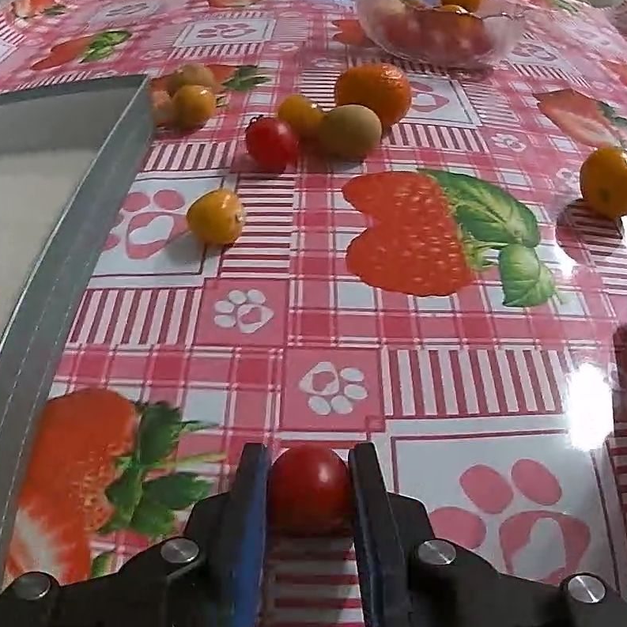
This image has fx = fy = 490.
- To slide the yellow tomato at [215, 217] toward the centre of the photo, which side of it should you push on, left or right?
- left
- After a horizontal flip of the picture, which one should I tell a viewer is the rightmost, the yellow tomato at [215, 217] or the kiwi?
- the yellow tomato
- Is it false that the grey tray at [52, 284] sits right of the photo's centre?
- yes
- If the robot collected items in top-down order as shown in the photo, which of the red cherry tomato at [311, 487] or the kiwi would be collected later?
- the red cherry tomato
